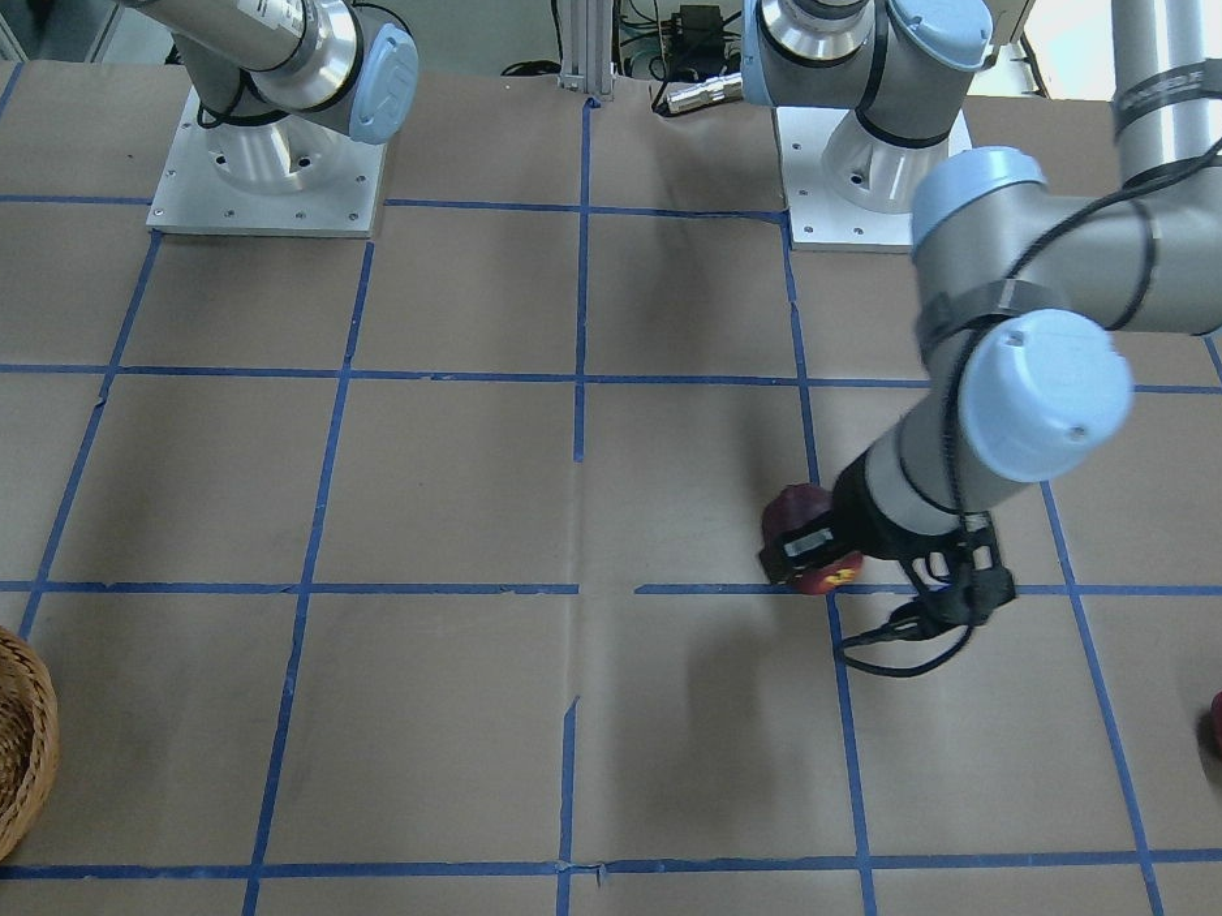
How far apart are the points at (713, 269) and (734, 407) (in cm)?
19.0
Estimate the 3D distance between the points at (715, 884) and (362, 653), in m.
0.363
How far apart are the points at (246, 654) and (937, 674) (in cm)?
62.1
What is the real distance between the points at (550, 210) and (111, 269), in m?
0.498
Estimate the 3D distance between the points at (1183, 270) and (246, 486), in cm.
80.2
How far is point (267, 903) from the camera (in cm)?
71.1
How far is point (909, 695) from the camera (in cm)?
82.1
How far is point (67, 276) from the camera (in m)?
1.007
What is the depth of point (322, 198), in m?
1.069
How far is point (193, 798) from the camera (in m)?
0.746
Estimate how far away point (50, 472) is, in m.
0.887
